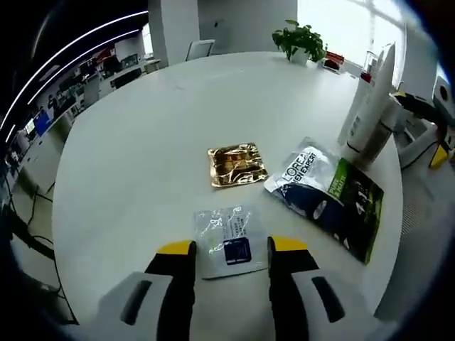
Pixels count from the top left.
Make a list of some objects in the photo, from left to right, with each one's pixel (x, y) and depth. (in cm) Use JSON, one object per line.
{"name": "office chair", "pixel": [198, 49], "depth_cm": 89.5}
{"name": "gold foil sachet", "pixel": [242, 163], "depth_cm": 17.9}

